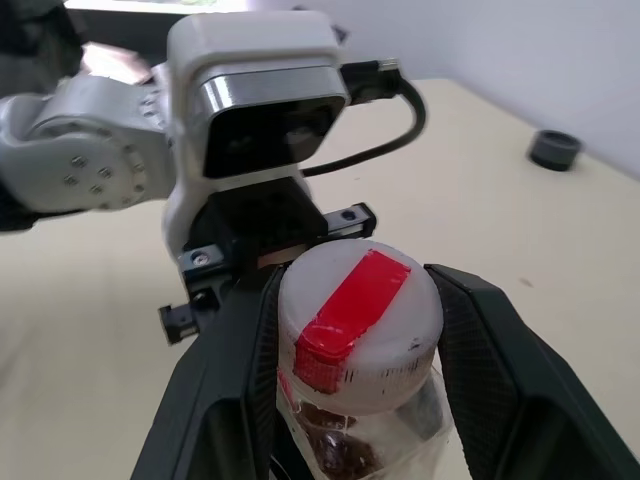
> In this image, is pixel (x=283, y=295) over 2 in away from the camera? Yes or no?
Yes.
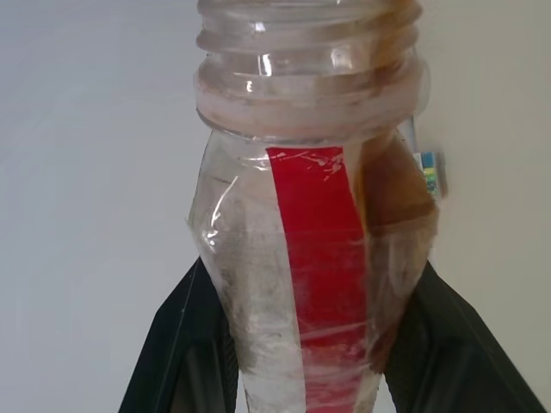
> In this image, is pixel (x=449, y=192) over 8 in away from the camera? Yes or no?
Yes.
